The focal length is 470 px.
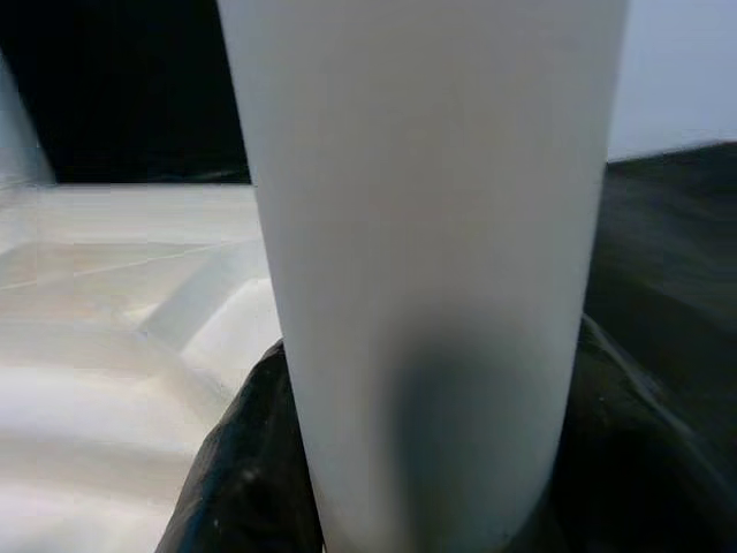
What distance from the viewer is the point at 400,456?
53mm

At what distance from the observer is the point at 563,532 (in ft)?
0.203

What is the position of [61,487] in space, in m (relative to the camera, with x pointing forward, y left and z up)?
(0.174, 0.115, -0.081)

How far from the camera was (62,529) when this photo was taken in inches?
6.25

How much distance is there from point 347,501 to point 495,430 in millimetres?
21

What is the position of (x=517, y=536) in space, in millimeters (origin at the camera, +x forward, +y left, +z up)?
(60, -19, -34)

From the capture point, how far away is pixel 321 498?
0.061 metres

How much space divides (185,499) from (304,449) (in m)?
0.015

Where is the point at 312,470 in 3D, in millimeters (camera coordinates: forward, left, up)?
(60, 7, -26)

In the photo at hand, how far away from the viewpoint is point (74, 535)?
0.513 feet

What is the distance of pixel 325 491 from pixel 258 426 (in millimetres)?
12

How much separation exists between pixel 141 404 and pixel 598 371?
0.218 metres

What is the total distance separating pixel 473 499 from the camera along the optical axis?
55 millimetres

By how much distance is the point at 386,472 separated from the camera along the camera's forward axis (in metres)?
0.054

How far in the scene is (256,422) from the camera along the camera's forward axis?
6.0 centimetres

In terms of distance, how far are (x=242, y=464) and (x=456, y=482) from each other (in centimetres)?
2.5

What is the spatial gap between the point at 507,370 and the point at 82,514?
0.582 feet

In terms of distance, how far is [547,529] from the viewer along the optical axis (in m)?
0.062
